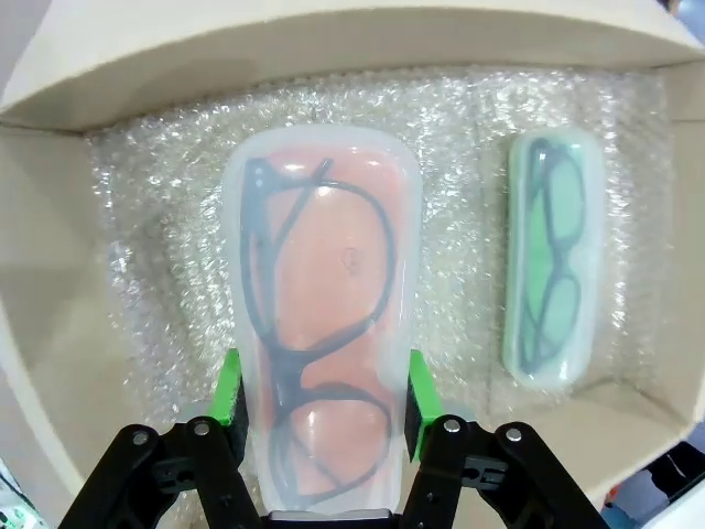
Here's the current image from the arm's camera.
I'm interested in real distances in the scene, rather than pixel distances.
Input: What is the direct line distance between the spot at pixel <600, 333> and the spot at pixel <545, 187>? Use a full sentence.
Output: The distance from the spot at pixel <600, 333> to the spot at pixel <545, 187> is 130 mm.
Input: Are the camera and the spot at pixel <170, 410> separated by more than 170 mm? Reply YES or NO.
Output: YES.
Input: In this photo, does the spot at pixel <496, 252> lie less than 500 mm from the point the shot was taken from? Reply YES or NO.
Output: YES.
Input: Depth to the spot at pixel <545, 187>, please. Use a full sentence.
Output: The camera depth at the spot at pixel <545, 187> is 206 mm.
Input: What's the distance from my viewpoint to the spot at pixel <600, 333>? Use a full sentence.
Output: Along the camera's viewing axis, the spot at pixel <600, 333> is 256 mm out.
